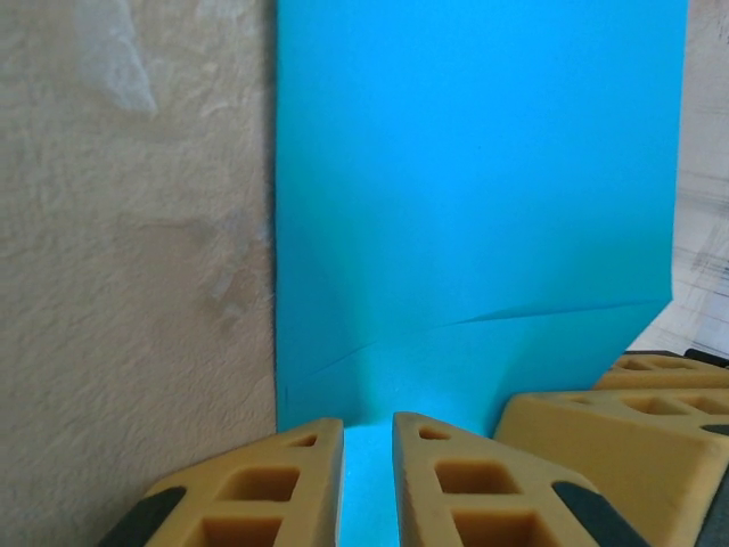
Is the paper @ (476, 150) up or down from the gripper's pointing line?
Up
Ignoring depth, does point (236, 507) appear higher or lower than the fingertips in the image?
Lower
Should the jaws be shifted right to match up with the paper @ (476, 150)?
Yes
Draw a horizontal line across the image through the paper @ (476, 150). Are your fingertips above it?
No
